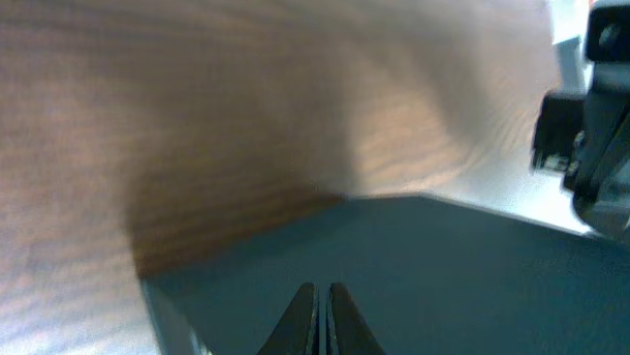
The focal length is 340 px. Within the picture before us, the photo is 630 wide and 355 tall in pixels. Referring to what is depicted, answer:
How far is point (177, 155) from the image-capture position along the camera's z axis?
0.241 meters

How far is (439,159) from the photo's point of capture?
17.68 inches

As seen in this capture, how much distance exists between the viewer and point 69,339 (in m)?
0.197

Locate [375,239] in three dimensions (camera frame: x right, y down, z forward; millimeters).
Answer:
(44, 45, 242)

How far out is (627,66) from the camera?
0.195 m

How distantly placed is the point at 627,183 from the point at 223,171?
26.2 centimetres

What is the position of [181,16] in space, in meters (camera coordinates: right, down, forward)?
(-0.099, -0.119, 0.249)

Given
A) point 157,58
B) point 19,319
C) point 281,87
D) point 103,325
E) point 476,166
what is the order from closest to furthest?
point 19,319, point 103,325, point 157,58, point 281,87, point 476,166

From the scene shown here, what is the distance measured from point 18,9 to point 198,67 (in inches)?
4.04

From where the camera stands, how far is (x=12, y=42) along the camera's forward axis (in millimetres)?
191

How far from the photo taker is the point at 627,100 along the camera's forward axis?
0.640 feet

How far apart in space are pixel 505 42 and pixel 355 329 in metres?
0.696

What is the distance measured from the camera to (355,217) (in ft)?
0.949

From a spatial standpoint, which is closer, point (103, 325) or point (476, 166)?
point (103, 325)

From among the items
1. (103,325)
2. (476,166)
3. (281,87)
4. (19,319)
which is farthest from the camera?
(476,166)

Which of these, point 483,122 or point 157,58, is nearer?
point 157,58

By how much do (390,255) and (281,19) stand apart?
226 millimetres

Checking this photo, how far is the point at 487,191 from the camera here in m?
0.530

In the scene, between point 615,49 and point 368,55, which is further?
point 368,55

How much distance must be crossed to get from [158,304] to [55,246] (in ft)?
0.222

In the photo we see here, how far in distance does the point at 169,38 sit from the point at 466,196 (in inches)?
16.78

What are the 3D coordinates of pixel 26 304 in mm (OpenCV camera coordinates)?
(-161, 71, 187)

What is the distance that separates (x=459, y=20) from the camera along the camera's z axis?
0.505 meters
